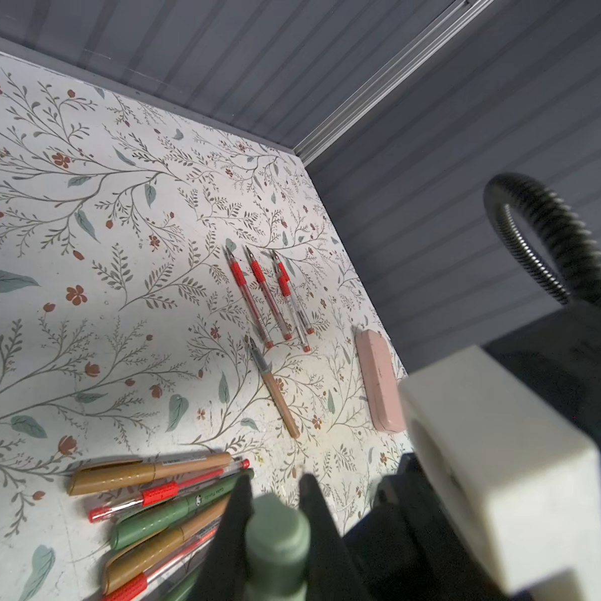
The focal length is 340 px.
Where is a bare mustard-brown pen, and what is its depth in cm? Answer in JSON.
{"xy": [108, 477], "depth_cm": 23.0}
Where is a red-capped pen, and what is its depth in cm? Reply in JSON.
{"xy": [161, 493], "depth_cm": 25.2}
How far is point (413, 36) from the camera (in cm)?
66.3
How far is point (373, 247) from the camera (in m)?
0.799
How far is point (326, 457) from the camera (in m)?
0.430
